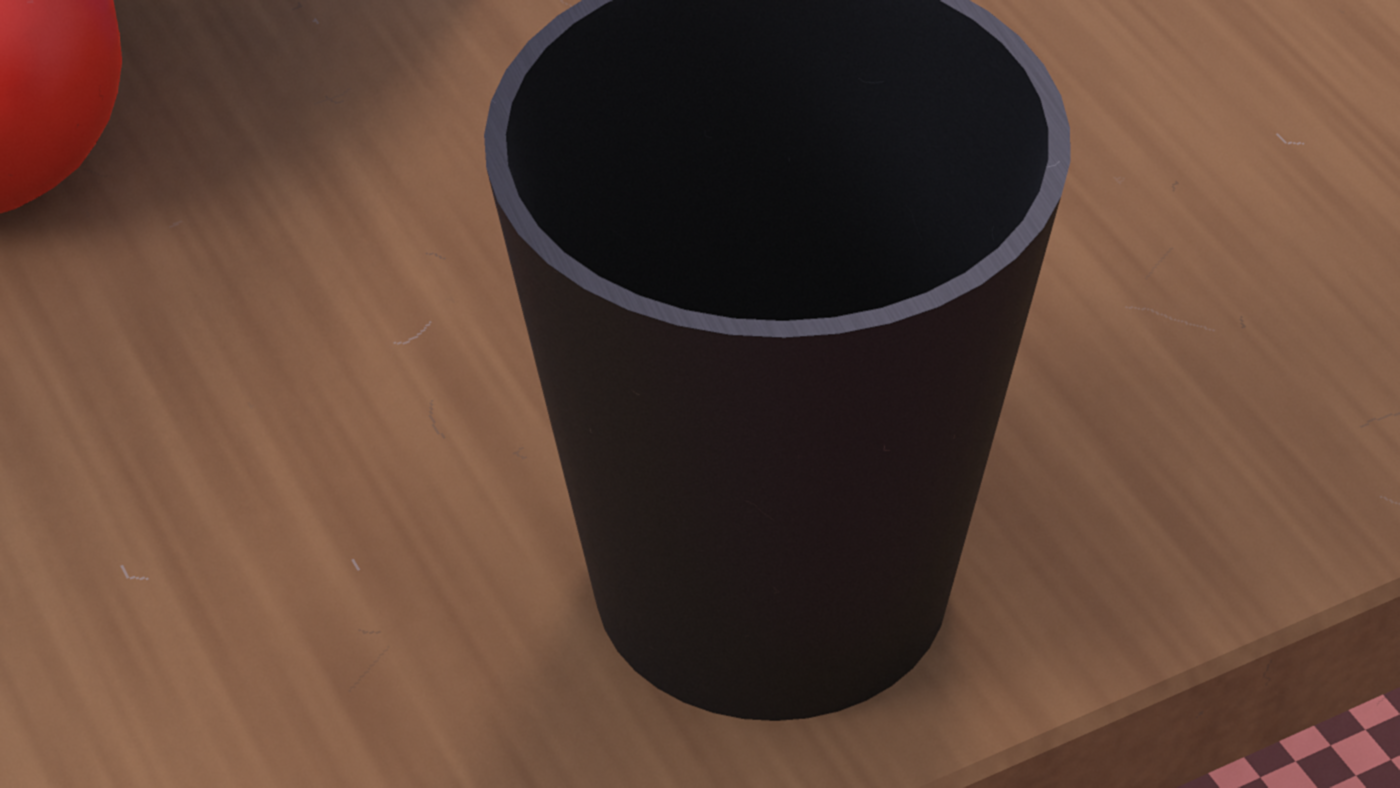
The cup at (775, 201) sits 47.7 centimeters from the camera.
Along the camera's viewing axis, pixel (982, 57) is 44.2 centimeters out.
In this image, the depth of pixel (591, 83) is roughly 45.0 centimeters.
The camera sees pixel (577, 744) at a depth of 47.0 centimeters.
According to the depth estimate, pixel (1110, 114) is 57.2 centimeters from the camera.
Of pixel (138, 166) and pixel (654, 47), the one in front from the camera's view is pixel (654, 47).
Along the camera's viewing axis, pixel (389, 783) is 46.5 centimeters out.
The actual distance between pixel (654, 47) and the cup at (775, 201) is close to 3.6 centimeters.
